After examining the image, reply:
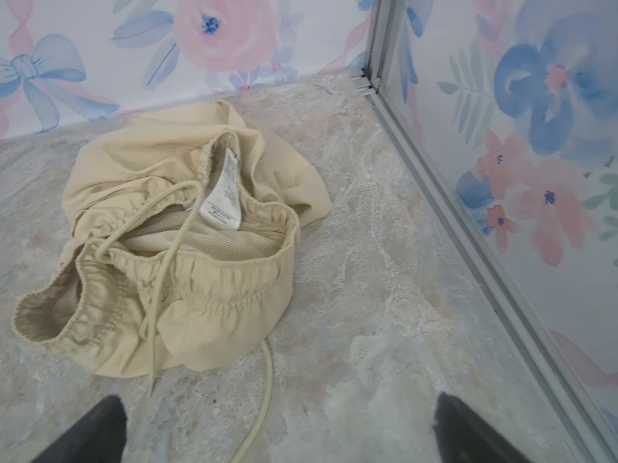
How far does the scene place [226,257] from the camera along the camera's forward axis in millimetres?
254

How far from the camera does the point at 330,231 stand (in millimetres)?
370

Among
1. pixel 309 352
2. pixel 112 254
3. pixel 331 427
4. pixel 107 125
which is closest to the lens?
pixel 112 254

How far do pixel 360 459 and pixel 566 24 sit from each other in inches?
14.35

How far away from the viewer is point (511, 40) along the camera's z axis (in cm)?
32.9

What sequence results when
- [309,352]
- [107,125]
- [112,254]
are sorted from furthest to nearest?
[107,125] → [309,352] → [112,254]

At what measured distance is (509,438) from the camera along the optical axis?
0.903 ft

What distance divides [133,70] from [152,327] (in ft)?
1.243

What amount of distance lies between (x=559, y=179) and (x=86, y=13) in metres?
0.551

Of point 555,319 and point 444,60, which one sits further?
point 444,60

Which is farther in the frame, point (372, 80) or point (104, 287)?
point (372, 80)

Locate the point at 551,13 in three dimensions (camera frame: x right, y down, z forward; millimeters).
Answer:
(200, -171, 290)

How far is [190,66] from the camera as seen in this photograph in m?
0.475

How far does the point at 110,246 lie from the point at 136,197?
0.073m

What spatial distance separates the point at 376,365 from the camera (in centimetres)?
30.1

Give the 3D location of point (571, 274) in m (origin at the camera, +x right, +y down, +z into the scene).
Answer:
(0.241, 0.037, 0.327)

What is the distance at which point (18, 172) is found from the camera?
0.406 m

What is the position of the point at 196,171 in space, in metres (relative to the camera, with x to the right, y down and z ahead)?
(-0.109, -0.053, 0.305)

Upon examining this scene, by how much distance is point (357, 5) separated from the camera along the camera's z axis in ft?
1.592

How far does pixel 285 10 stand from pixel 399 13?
0.540 feet

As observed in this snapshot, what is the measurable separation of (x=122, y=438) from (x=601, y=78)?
36.3 centimetres

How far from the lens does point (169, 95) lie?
49.5 cm

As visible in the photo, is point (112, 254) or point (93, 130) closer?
point (112, 254)
